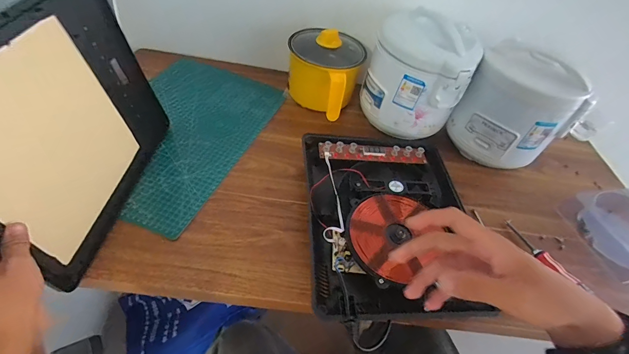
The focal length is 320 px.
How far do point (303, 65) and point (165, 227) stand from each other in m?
0.45

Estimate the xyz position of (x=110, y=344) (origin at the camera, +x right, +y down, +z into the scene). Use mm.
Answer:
(-603, 494, 932)

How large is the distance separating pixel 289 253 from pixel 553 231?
0.51 m

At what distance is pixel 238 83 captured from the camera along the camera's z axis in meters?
0.76

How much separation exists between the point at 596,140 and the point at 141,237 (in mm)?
1088

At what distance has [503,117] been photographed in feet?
1.97

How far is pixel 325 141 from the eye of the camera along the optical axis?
594 millimetres

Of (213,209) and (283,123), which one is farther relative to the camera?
(283,123)

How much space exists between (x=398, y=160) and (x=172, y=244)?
1.380ft

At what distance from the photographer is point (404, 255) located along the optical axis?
12.20 inches

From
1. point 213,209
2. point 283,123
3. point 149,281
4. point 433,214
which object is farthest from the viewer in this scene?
point 283,123

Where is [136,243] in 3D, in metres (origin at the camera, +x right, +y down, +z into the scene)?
(-0.264, 0.099, 0.469)

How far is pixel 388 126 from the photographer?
700 millimetres

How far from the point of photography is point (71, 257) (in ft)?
1.37

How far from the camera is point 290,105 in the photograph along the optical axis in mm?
745

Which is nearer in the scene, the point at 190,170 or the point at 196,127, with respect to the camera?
the point at 190,170

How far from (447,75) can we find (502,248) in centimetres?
41.4

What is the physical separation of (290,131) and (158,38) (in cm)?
60.9

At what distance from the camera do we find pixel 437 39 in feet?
1.99

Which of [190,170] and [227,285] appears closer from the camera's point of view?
[227,285]

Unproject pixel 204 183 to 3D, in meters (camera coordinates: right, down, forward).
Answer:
(-0.196, 0.011, 0.561)

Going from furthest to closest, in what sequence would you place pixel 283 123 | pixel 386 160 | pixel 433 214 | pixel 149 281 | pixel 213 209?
pixel 283 123 → pixel 386 160 → pixel 213 209 → pixel 149 281 → pixel 433 214

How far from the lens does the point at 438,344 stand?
0.60m
